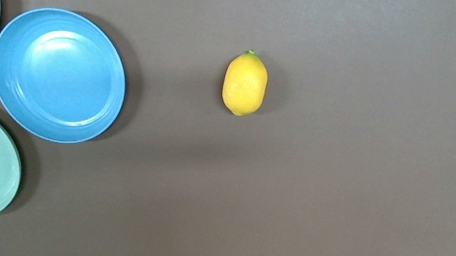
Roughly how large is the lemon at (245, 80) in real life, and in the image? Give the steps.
Real size ~ 9.2 cm
Edges: (238, 115), (252, 51)
Size in pixels = sqrt((252 - 238)**2 + (115 - 51)**2) = 66 px
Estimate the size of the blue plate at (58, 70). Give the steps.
Real size ~ 20.3 cm
Edges: (7, 24), (109, 125)
Size in pixels = sqrt((109 - 7)**2 + (125 - 24)**2) = 144 px
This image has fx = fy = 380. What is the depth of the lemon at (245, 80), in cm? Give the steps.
Depth = focal length * real size / size in pixels = 380 * 9.2 / 66 = 53.0 cm
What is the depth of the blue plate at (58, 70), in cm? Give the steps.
Depth = focal length * real size / size in pixels = 380 * 20.3 / 144 = 53.6 cm
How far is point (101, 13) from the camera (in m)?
0.551
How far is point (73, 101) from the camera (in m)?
0.578
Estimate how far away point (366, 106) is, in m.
0.573
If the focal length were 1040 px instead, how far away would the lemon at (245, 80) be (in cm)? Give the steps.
Depth = focal length * real size / size in pixels = 1040 * 9.2 / 66 = 145.0 cm
